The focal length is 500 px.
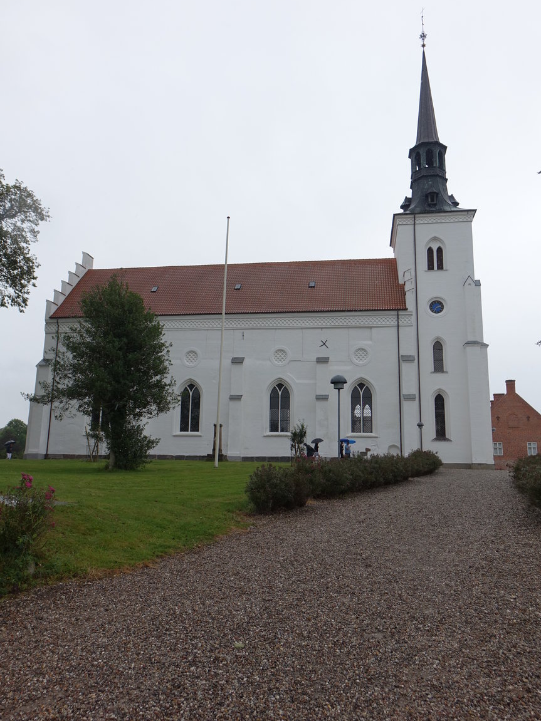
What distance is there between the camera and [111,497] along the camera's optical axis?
1111 cm

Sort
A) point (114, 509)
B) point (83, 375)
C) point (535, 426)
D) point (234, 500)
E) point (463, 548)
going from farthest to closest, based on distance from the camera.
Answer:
point (535, 426) > point (83, 375) > point (234, 500) > point (114, 509) > point (463, 548)

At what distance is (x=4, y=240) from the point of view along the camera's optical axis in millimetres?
21702

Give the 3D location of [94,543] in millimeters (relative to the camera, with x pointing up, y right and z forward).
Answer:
(-2755, -2643, 7540)

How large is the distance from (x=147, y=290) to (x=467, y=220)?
20537mm

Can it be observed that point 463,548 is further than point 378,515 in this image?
No

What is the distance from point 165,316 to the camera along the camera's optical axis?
3096 cm

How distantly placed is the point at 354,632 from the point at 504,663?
127cm

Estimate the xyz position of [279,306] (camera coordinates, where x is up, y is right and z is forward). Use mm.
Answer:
(3304, 567, 30577)

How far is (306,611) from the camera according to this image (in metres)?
5.23

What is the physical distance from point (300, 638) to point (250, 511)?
6922mm

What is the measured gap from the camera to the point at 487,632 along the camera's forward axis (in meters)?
4.70

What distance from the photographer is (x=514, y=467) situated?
44.5ft

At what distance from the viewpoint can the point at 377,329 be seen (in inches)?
1154

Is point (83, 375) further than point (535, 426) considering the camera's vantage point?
No

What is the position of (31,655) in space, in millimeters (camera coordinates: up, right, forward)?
(-2539, -2060, 4292)

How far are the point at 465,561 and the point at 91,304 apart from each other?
17052 mm

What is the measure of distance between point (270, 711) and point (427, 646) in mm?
1690

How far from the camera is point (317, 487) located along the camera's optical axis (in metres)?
13.0

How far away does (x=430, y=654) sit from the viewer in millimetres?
4242

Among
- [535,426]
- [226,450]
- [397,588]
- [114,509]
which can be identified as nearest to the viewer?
[397,588]

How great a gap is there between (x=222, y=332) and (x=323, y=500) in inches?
558

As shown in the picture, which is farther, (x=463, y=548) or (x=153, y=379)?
(x=153, y=379)
